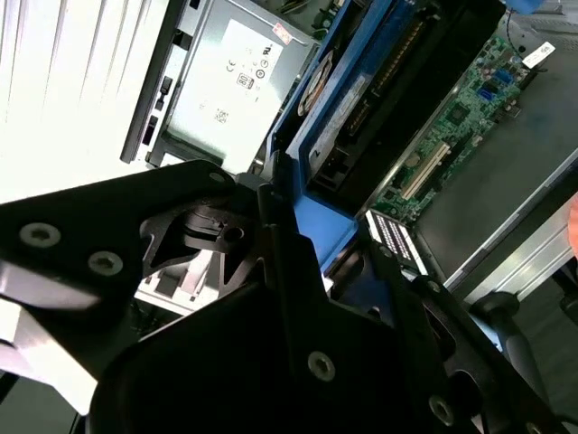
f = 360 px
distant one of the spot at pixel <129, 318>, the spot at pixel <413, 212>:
the spot at pixel <413, 212>
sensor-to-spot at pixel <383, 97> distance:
121 millimeters
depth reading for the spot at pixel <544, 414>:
89 millimeters
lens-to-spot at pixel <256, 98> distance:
284 millimeters
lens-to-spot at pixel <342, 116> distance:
132 millimeters
